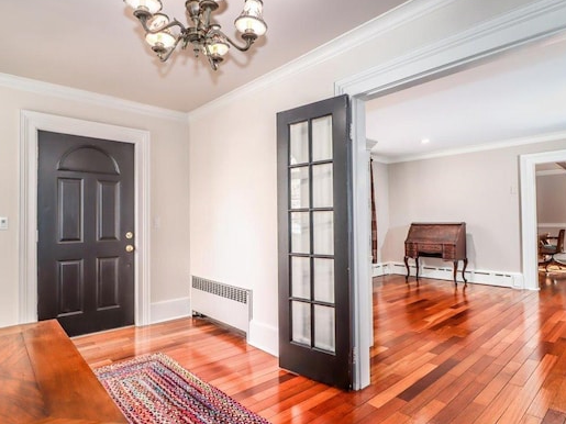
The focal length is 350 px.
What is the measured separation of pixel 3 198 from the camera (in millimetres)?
2915

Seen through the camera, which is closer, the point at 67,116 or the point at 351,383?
the point at 351,383

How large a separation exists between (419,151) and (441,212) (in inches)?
48.7

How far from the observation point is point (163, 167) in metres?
3.94

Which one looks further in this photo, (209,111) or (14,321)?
(209,111)

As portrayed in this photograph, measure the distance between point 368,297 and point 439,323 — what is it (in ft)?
5.49

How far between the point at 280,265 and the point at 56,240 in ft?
7.26

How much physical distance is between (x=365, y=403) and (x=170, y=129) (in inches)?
134

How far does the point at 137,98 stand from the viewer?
358 cm

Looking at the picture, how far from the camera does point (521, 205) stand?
570cm

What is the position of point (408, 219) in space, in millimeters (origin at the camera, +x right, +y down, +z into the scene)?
(2535, 152, 7198)

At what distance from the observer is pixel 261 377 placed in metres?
2.51

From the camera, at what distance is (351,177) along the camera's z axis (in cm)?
238

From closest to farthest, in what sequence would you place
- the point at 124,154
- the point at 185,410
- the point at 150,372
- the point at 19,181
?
1. the point at 185,410
2. the point at 150,372
3. the point at 19,181
4. the point at 124,154

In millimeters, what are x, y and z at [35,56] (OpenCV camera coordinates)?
(-1932, -1213, 2623)

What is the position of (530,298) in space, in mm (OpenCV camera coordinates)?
(3461, 1217, 5038)

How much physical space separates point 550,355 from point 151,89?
13.9ft

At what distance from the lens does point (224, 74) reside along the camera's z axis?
302 centimetres

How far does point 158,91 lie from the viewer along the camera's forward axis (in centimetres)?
340

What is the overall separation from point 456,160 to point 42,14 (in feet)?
21.1

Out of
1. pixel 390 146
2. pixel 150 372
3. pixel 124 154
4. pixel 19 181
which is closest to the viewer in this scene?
pixel 150 372

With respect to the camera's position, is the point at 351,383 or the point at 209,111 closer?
the point at 351,383

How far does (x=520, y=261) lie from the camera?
576 cm
